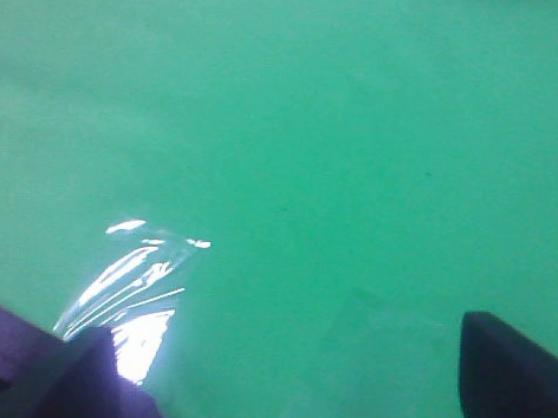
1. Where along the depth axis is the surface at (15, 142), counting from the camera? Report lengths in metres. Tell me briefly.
About 0.366 m.
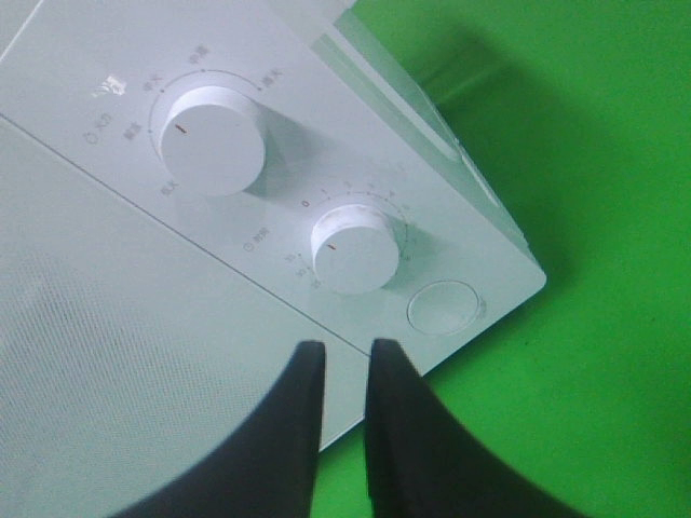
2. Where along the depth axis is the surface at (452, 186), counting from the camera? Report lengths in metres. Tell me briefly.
About 0.230 m.
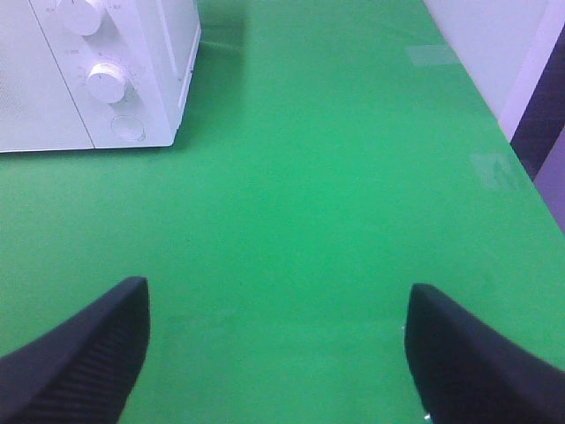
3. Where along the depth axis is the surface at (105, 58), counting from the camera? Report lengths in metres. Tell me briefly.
About 0.432 m.
